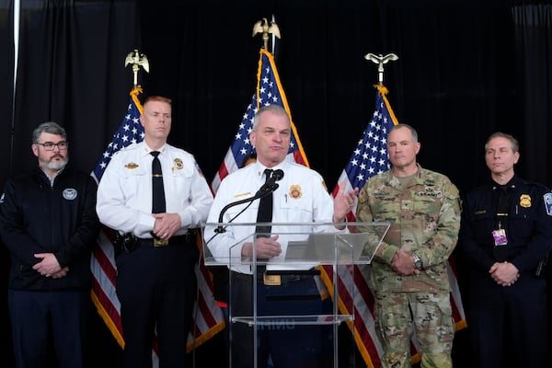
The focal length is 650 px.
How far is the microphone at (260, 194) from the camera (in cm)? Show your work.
Edges: (214, 231), (283, 170)
True span across the view ≈ 33.3 cm
Span in the image = √((283 − 214)² + (231 − 170)²) = 92 px
Depth = focal length × true span / span in the image = 650 × 33.3 / 92 = 235.3 cm
